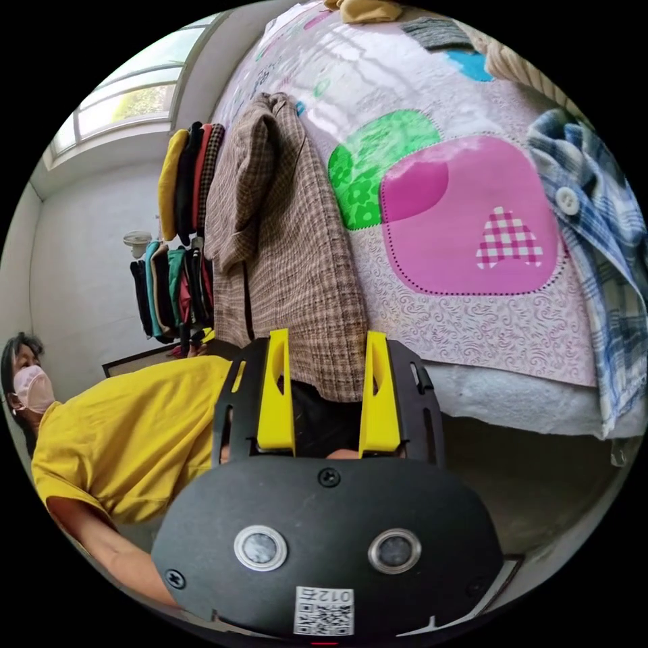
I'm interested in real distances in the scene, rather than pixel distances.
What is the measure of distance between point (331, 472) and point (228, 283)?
20.51 inches

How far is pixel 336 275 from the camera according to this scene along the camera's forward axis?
0.148 meters

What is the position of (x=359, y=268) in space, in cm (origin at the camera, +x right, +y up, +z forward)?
(3.0, 5.4, 16.0)

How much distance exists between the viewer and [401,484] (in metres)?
0.041

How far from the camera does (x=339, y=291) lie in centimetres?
14.8

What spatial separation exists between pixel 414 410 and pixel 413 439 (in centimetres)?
1.3

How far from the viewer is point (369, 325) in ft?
0.535

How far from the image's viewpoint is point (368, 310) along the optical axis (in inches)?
6.34

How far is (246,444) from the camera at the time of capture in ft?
0.189

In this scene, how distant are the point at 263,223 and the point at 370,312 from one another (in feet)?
0.748

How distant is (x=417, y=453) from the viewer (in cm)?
5.5

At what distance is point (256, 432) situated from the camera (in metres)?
0.062

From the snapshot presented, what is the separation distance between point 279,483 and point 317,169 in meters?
0.231

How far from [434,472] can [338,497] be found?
3.0cm

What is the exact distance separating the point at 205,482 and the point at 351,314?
0.134 m

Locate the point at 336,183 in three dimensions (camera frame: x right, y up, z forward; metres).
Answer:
(0.012, 0.145, 0.155)

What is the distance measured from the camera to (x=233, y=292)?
0.441 m

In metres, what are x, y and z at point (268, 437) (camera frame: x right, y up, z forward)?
(-0.021, -0.039, 0.061)
